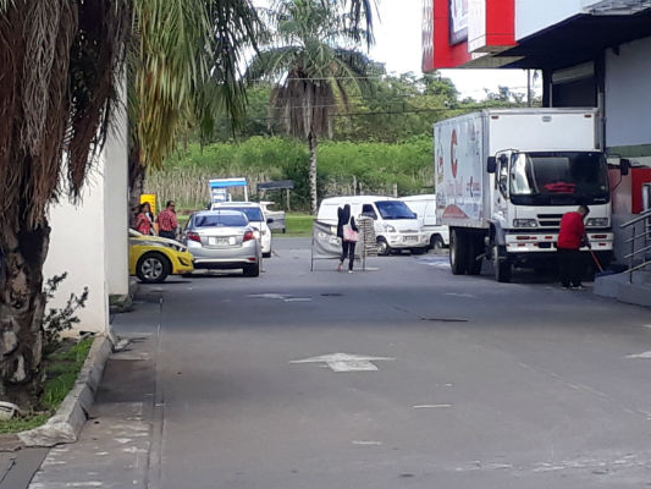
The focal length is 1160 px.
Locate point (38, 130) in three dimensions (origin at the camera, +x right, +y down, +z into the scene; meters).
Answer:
(-2.11, -0.84, 8.53)

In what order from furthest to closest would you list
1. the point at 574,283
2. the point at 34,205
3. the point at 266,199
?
1. the point at 266,199
2. the point at 574,283
3. the point at 34,205

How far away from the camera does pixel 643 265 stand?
21.0 m

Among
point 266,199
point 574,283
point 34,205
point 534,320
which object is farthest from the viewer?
point 266,199

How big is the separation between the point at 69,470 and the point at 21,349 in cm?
183

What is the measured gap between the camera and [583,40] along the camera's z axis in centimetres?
3024

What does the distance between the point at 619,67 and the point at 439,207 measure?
19.9 feet

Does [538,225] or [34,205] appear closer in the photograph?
[34,205]

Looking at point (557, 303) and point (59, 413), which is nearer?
point (59, 413)

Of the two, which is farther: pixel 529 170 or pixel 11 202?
pixel 529 170

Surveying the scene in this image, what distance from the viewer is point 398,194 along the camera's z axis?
67.2 metres

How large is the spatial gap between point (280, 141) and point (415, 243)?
103 feet

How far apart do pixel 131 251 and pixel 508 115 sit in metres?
9.04

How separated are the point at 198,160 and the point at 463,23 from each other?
37669 millimetres

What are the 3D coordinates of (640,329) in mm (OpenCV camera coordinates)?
(4548, 1225, 16677)

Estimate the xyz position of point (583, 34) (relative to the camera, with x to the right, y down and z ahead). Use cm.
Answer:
(649, -527, 2909)

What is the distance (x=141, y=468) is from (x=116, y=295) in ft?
40.5

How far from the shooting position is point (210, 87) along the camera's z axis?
9975 mm

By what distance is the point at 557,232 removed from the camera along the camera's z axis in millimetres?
25596

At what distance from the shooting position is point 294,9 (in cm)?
1039

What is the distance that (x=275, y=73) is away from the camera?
168 feet

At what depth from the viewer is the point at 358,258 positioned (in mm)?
32370

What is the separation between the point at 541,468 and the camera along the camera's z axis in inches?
316
